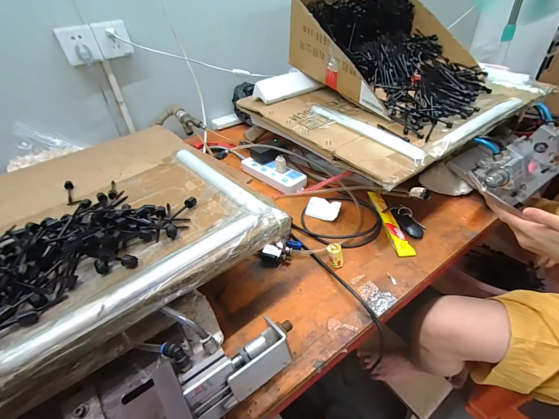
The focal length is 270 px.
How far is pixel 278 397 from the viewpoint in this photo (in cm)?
34.9

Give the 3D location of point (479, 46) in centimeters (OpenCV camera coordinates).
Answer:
(138.0, -112.1, 187.3)

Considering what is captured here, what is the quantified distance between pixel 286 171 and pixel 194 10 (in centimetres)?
62.6

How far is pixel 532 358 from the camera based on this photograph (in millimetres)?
461

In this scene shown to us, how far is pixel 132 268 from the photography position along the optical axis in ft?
1.17

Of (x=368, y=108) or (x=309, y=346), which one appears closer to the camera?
(x=309, y=346)

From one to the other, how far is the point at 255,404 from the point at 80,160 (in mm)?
660

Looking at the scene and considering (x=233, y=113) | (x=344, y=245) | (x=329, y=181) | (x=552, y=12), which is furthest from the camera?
(x=552, y=12)

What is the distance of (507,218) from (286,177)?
45.4 cm

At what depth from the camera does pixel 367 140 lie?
599 millimetres

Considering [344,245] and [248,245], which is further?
[344,245]

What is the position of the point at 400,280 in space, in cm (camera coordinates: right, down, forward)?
(20.8, 12.2, 46.7)

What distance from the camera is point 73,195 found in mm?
534

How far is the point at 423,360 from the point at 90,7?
125.2cm

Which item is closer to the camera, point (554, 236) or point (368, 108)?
point (554, 236)

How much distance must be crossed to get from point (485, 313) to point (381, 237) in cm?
21.3

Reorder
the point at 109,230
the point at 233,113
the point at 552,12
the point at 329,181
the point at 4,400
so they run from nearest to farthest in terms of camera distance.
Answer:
the point at 4,400, the point at 109,230, the point at 329,181, the point at 233,113, the point at 552,12

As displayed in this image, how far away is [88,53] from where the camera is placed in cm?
76.0

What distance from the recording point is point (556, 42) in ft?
4.76

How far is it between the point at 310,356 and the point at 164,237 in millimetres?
268

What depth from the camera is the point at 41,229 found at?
16.09 inches

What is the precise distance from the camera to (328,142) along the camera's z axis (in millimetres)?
611

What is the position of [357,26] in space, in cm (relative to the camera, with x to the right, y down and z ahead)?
(21.9, -51.3, 76.1)
